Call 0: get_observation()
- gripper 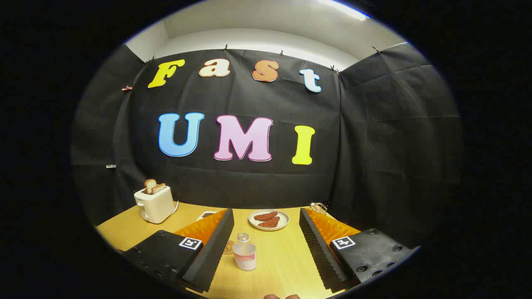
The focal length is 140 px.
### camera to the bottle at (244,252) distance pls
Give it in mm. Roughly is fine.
232

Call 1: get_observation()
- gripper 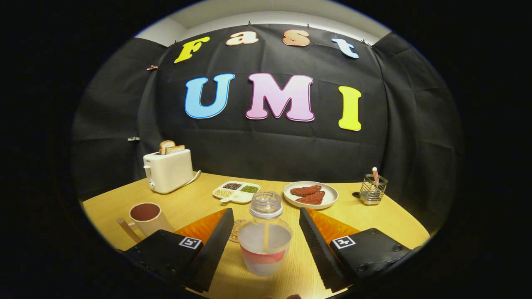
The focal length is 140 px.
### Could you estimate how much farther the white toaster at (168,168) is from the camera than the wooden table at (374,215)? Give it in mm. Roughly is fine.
131

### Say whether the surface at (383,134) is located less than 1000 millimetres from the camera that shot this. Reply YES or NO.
YES

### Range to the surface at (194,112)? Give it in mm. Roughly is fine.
658

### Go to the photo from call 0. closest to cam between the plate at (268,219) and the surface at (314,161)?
plate at (268,219)

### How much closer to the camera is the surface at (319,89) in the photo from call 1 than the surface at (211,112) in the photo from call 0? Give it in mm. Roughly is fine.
131

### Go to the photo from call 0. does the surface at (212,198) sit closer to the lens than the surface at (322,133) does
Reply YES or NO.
YES

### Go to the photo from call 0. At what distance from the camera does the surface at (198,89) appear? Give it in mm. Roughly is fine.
706

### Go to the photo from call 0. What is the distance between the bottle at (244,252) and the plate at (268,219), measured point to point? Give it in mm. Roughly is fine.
379

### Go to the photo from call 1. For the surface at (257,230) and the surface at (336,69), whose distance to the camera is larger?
surface at (336,69)

